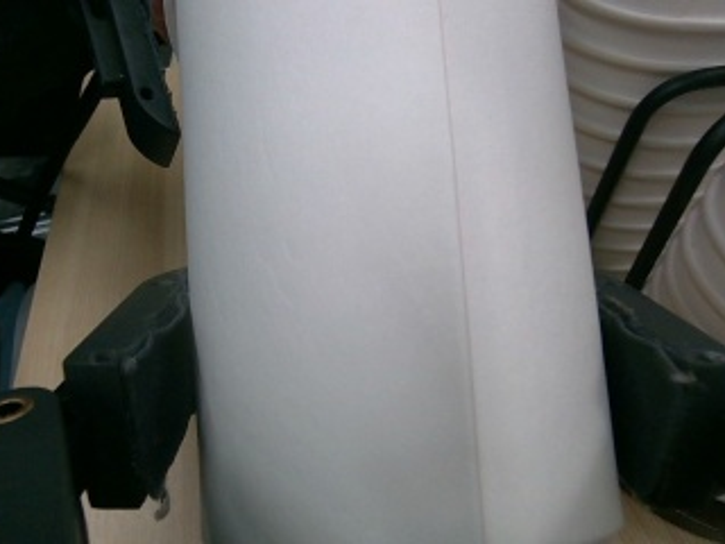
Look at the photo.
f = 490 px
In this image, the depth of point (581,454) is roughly 0.074 m.
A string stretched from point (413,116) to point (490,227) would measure 0.020 m.
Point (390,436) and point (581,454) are 0.029 m apart.
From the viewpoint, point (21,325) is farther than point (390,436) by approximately 0.216 m.
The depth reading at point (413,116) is 0.072 m.
